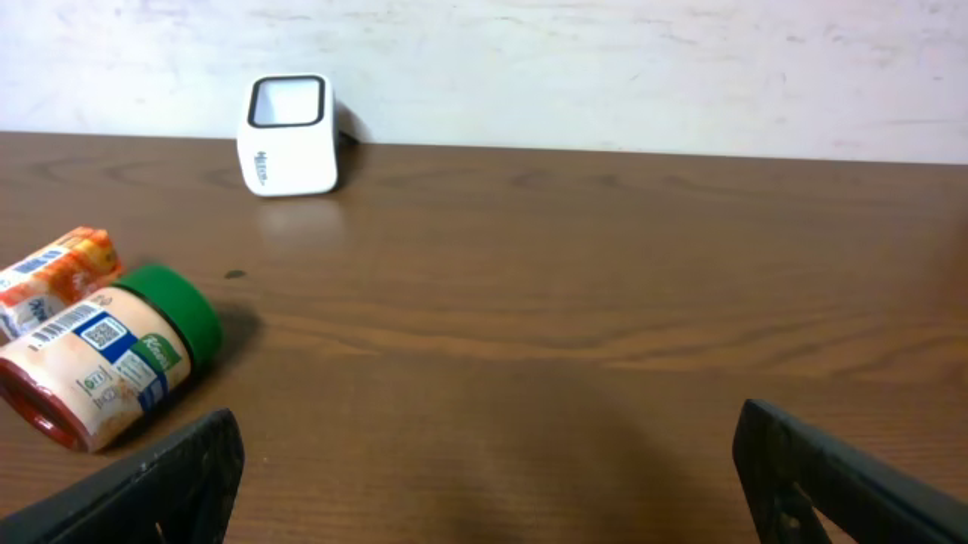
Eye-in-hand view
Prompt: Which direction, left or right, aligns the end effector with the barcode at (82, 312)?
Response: That's left.

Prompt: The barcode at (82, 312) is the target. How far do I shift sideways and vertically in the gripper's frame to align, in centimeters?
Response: You'd move 19.6 centimeters to the left and 4.7 centimeters down.

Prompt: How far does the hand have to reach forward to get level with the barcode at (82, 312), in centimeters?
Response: Approximately 13.5 centimeters.

